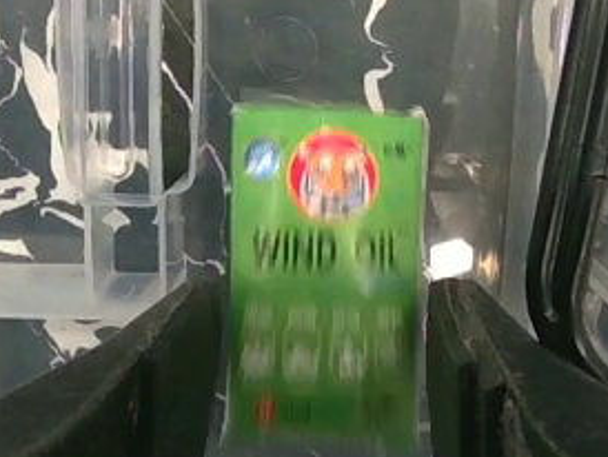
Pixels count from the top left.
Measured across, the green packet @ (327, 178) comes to 31 mm.
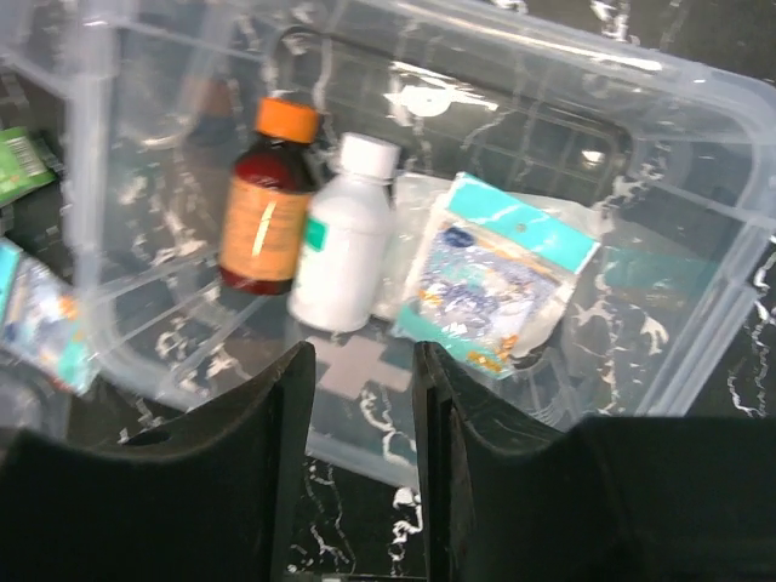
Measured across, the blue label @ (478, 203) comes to 19 mm.
